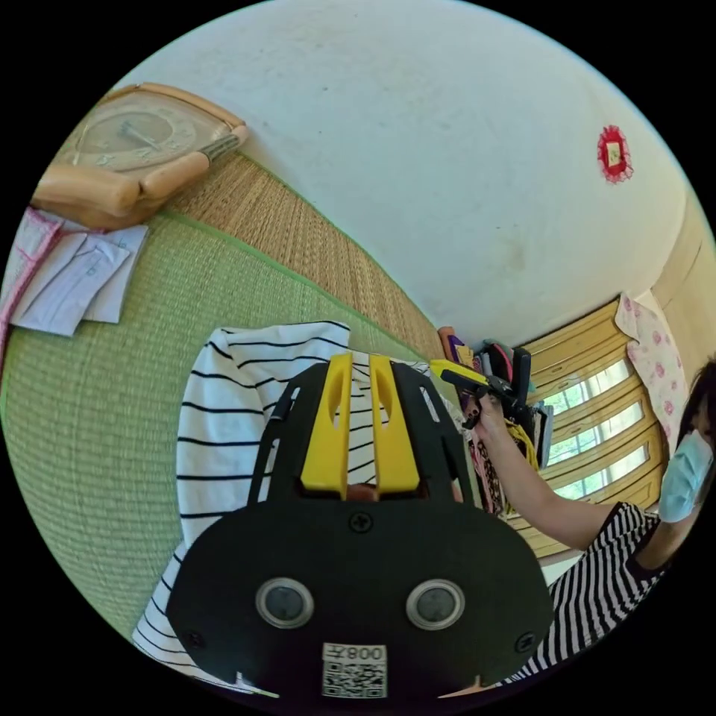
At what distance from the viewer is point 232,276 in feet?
0.850

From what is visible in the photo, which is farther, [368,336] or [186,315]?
[368,336]

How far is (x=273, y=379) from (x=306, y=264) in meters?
0.288

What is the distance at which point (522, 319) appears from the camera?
55.76 inches

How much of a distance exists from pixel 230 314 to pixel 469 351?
65.54 inches

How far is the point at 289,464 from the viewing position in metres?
0.067

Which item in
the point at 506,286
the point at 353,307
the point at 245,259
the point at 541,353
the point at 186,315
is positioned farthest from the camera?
the point at 541,353

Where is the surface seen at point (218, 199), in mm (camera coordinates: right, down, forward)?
(-260, -304, 259)

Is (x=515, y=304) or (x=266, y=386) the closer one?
(x=266, y=386)

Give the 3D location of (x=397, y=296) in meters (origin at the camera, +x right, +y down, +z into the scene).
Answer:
(0.158, -0.288, 0.851)

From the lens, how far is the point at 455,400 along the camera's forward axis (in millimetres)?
1076

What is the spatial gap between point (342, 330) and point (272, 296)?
0.144 metres

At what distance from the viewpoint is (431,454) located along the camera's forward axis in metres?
0.070

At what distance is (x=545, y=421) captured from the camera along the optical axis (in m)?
1.312

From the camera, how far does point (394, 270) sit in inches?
33.52

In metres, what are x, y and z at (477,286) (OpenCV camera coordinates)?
(0.649, -0.433, 1.006)

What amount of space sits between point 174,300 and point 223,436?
169 millimetres

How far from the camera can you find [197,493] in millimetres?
128

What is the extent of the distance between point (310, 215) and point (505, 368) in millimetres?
1793

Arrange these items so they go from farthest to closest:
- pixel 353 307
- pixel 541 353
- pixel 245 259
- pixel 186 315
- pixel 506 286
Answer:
pixel 541 353, pixel 506 286, pixel 353 307, pixel 245 259, pixel 186 315

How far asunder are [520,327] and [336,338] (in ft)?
6.300

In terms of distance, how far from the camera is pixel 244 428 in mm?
191

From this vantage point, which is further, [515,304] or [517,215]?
[515,304]
